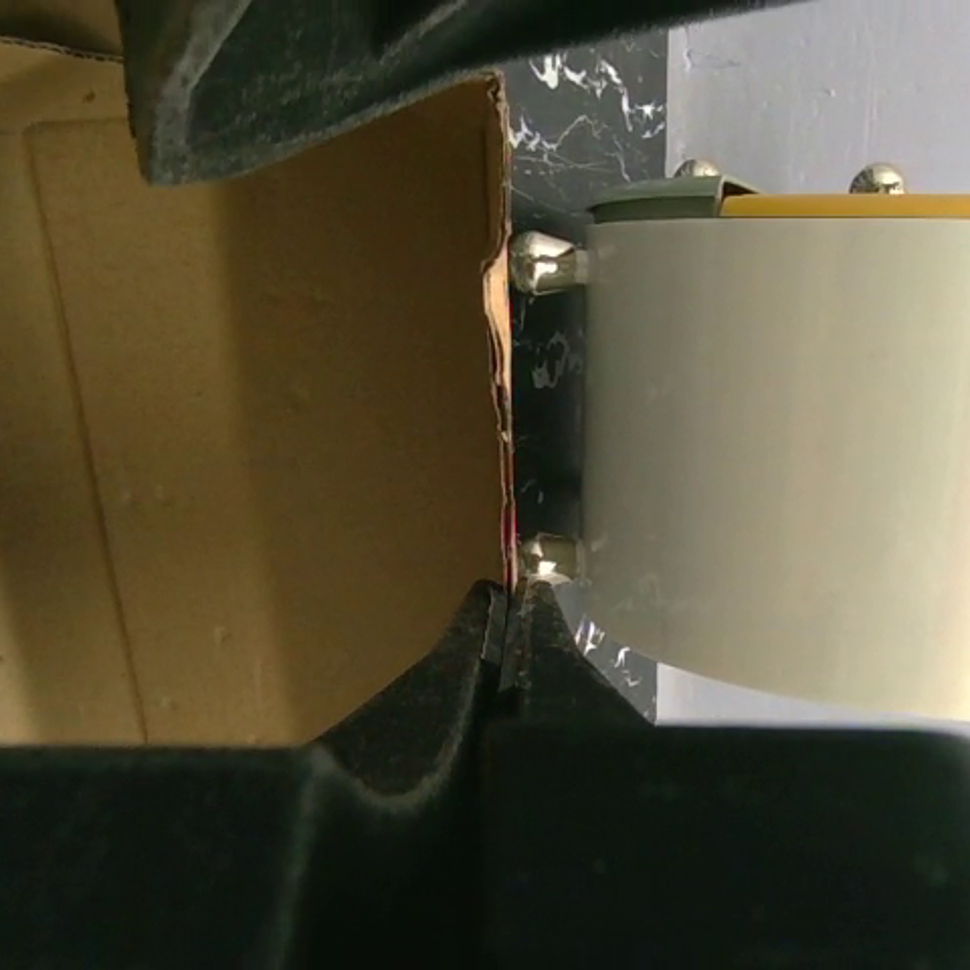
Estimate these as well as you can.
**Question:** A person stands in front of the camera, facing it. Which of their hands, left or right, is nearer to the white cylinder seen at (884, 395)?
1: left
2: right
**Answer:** 1: left

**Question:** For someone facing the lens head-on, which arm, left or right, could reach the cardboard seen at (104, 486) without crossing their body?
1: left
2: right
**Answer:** 2: right

